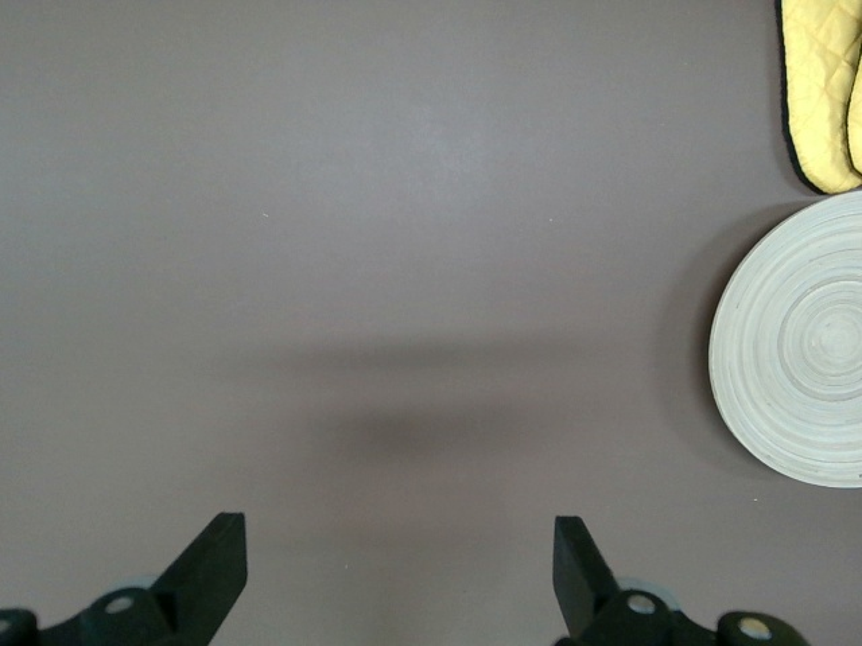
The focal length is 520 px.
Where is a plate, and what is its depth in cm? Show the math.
Pixel: (785, 342)
Opposite edges: (785, 221), (785, 473)
Apparent size = 473 − 221 = 252 px
Actual size ≈ 25.7 cm
Distance from the camera = focal length × actual size / apparent size = 520 × 25.7 / 252 = 53.0 cm
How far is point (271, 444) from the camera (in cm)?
55.0
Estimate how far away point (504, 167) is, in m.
0.51
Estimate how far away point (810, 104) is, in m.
0.49
